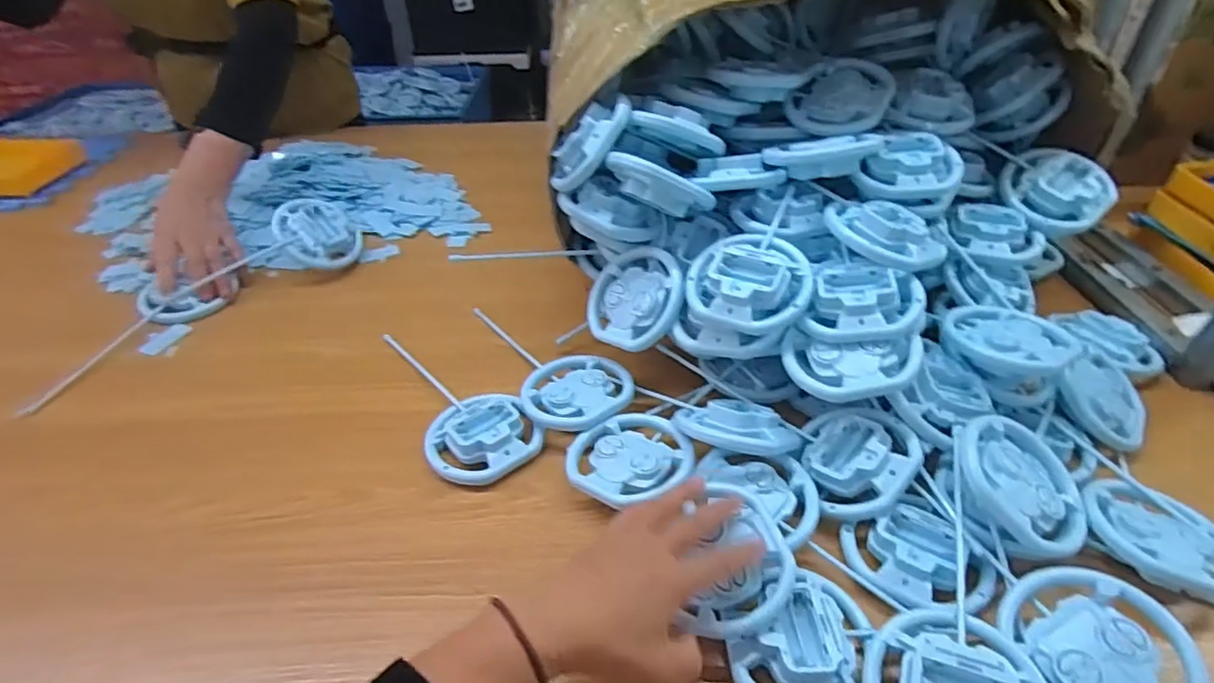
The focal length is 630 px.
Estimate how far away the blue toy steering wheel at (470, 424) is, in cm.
61.2
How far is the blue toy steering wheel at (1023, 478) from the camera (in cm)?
46.9
